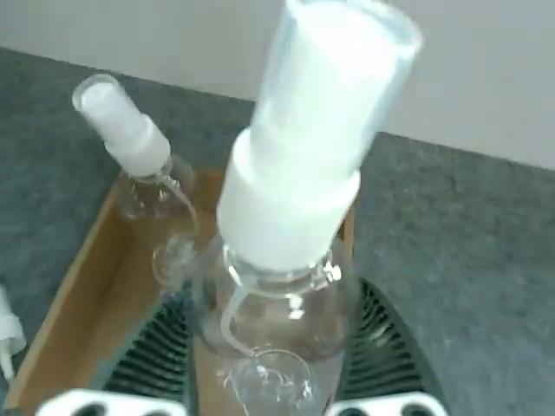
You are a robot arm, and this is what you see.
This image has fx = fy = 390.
[request] I want to know how far the spot at pixel (114,222) is from the camera.
[reply] Approximately 0.247 metres.
[request] Estimate the distance between the camera and the spot at pixel (135,245).
[reply] The depth is 0.271 metres.
[request] What's the camera depth reading for the spot at pixel (179,87)?
[reply] Estimated at 0.365 metres.
[request] Work out how far the spot at pixel (538,208) is from the spot at pixel (380,356).
[reply] About 0.291 metres.
[request] Which is further into the scene, the spot at pixel (474,67) or the spot at pixel (380,356)?
[reply] The spot at pixel (474,67) is the farther one.
